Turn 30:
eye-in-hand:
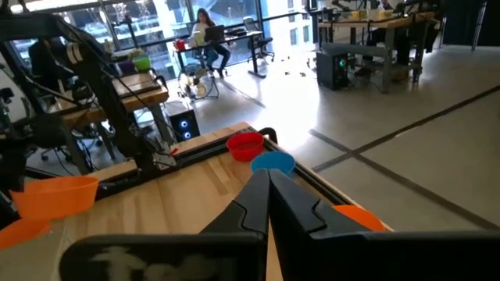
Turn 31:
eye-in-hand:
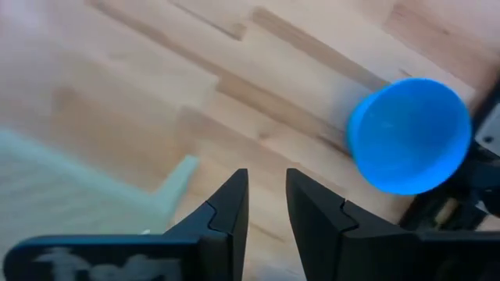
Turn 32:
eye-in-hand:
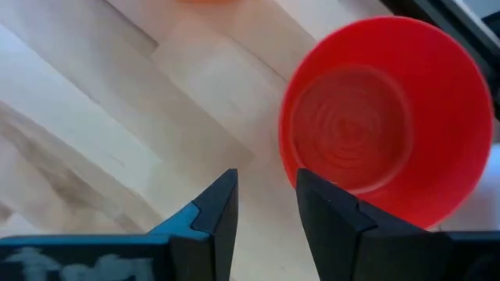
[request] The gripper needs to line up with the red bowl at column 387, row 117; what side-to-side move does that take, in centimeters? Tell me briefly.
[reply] Probably 8.7cm right.
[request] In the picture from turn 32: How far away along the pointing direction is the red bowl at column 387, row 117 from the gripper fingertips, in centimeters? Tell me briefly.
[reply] 7.7cm ahead.
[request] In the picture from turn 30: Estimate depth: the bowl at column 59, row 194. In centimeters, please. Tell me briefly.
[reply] That's 38.5cm.
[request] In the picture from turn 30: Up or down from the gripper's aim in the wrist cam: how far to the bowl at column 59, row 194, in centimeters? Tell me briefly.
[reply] Offset is 16.0cm down.
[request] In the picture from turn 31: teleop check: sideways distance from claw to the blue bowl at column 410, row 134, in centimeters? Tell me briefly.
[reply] About 17.6cm right, I think.
